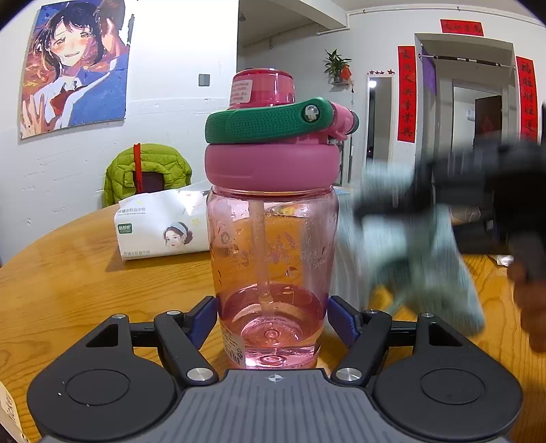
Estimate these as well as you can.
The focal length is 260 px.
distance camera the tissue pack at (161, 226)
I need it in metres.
0.369 metres.

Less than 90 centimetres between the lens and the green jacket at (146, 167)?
Nope.

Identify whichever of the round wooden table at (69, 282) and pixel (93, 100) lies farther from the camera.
Pixel (93, 100).

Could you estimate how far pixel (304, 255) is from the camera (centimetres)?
10.6 centimetres.

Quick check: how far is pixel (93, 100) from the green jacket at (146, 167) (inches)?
27.3 inches.

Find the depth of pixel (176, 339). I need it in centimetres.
7.9 centimetres.

